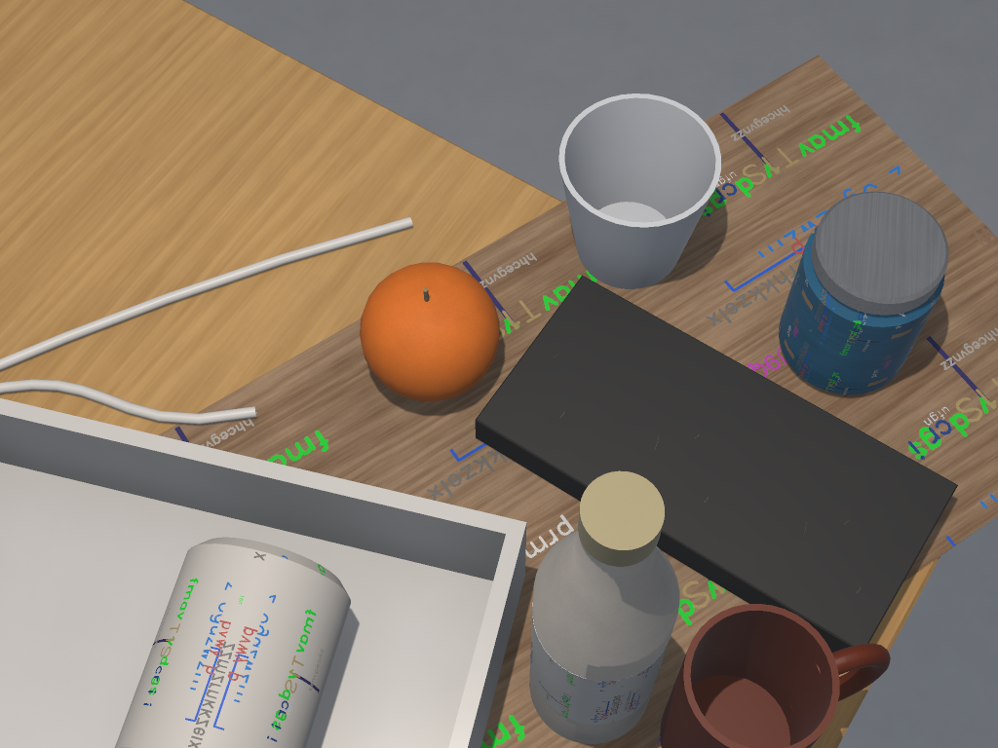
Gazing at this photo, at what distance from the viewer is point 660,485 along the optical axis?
74.1cm

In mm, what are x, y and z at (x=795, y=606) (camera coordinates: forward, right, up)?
(711, 145, -113)

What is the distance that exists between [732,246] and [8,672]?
0.450 m

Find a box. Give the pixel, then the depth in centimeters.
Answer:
(719, 463), 74.6 centimeters

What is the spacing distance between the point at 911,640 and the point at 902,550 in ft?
3.176

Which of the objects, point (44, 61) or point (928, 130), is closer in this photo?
point (44, 61)

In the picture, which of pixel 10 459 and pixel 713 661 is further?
pixel 10 459

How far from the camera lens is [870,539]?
72.7cm

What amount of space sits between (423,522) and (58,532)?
0.665 ft

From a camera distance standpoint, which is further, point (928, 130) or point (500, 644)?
point (928, 130)

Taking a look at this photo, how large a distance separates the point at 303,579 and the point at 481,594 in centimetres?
11.0

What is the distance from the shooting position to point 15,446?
74.3 centimetres

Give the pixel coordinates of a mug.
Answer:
(762, 682)

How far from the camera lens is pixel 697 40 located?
2.020 meters

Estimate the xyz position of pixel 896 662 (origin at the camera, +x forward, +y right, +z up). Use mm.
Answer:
(1620, 442, -321)

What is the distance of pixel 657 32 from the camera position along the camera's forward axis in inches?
79.80

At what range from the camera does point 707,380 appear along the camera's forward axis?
0.768 metres

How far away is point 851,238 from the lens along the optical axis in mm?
716

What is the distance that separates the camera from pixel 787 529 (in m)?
0.730
